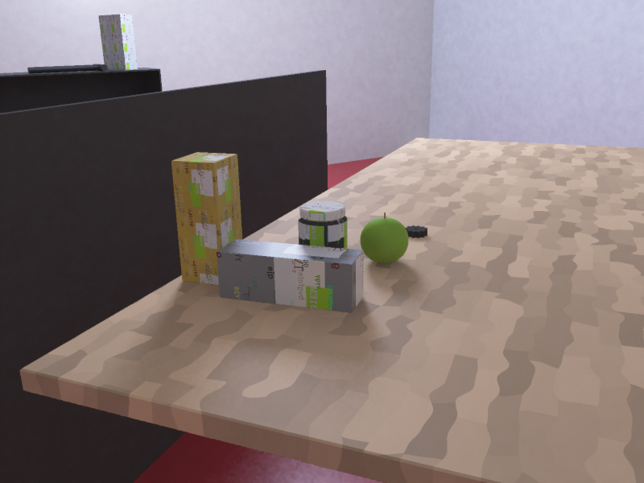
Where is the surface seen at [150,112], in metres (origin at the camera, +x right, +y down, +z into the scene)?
(-0.395, -0.298, 1.451)

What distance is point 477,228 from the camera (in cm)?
121.7

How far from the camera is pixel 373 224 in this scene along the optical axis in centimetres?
101.5

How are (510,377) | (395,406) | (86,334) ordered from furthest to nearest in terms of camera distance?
(86,334)
(510,377)
(395,406)

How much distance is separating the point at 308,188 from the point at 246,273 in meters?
1.477

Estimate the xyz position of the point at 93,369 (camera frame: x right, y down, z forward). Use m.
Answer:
(-0.261, 0.146, 0.719)

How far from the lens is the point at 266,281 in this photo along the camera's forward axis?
0.879m

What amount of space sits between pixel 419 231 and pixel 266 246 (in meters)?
0.365

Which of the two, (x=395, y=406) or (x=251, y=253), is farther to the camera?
(x=251, y=253)

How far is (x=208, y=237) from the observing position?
0.937 meters

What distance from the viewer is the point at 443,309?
33.83 inches

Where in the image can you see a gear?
(416,231)

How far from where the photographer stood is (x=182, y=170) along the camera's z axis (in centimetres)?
91.7

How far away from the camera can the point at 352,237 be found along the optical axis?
3.847ft

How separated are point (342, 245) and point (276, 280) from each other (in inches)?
4.79

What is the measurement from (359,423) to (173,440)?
1208mm

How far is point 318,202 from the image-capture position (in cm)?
96.2

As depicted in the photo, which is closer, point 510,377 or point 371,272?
point 510,377

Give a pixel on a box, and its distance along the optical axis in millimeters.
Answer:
(205, 211), 925 millimeters
